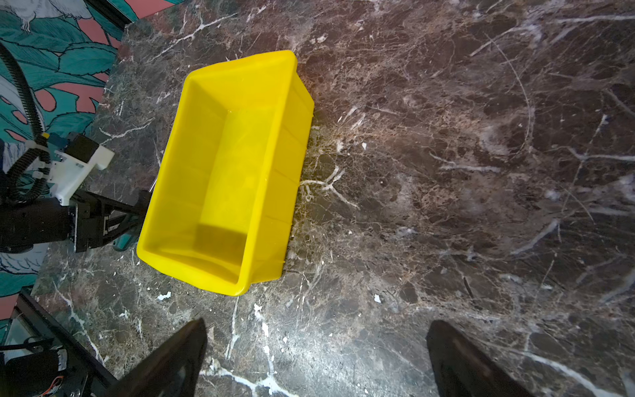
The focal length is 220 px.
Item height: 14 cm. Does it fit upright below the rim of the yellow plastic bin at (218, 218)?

Nope.

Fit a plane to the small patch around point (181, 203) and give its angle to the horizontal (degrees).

90

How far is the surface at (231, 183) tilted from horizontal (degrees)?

5

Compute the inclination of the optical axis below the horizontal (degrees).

62

